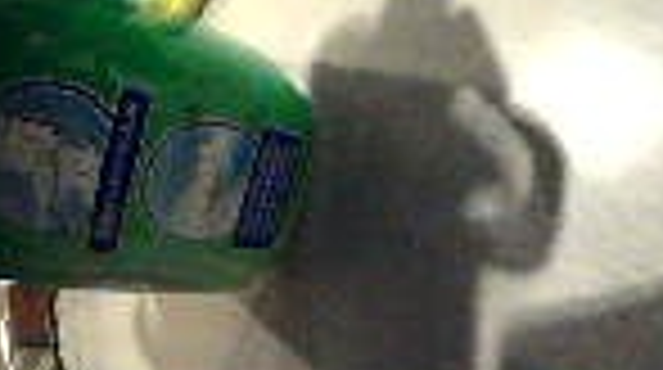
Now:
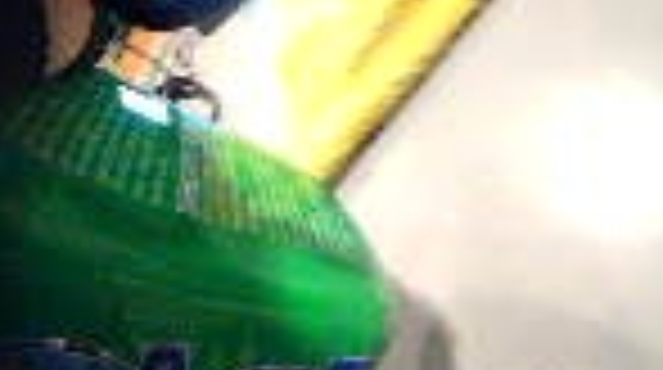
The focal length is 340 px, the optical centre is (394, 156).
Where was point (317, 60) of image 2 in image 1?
hidden
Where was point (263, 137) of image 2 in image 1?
hidden
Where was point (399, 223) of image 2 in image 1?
hidden
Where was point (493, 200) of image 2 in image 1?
hidden
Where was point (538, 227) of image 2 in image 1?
hidden
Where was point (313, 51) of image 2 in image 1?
hidden
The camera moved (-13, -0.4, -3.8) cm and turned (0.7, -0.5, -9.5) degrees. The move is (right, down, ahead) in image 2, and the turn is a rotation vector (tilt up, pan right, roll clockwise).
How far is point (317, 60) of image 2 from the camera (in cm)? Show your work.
In image 1: hidden, so can't triangulate
Depth ≈ 23.4 cm
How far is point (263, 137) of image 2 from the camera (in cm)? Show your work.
In image 1: hidden, so can't triangulate
Depth ≈ 24.4 cm
